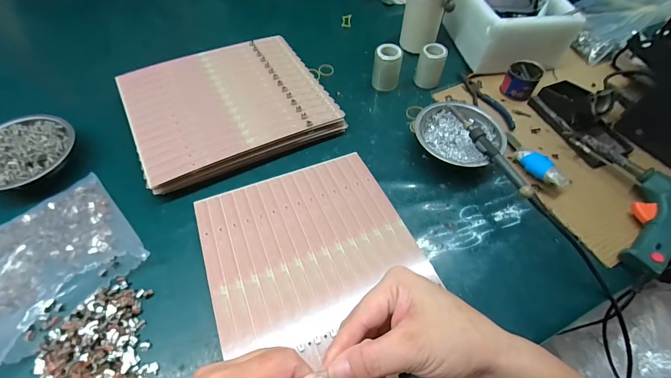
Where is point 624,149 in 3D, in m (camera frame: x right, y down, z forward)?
(0.422, -0.058, 0.477)

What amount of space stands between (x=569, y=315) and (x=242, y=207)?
411mm

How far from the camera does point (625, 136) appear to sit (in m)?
0.495

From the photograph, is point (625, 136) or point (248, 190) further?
point (625, 136)

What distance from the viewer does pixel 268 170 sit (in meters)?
0.477

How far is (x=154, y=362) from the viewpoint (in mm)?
328

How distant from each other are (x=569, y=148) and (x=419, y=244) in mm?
287

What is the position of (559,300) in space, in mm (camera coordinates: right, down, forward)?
(260, 129, 380)

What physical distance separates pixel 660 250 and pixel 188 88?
2.163 ft

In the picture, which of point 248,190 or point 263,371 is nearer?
point 263,371

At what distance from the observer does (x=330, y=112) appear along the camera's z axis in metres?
0.496

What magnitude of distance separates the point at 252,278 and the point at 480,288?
0.265 m

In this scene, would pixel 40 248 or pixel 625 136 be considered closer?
pixel 40 248

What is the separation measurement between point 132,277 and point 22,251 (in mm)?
138

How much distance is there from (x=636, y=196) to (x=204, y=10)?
3.069 ft

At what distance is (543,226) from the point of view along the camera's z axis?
16.92 inches

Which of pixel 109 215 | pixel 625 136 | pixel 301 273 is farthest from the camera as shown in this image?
pixel 625 136

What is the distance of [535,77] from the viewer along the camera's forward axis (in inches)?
20.85

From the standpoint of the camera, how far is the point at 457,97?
56.4 cm

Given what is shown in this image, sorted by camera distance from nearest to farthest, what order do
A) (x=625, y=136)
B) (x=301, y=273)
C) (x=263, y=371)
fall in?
(x=263, y=371)
(x=301, y=273)
(x=625, y=136)

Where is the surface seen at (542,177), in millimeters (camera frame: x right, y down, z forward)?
(281, -16, 443)

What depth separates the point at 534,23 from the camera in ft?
1.671

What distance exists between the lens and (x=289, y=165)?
0.481 m
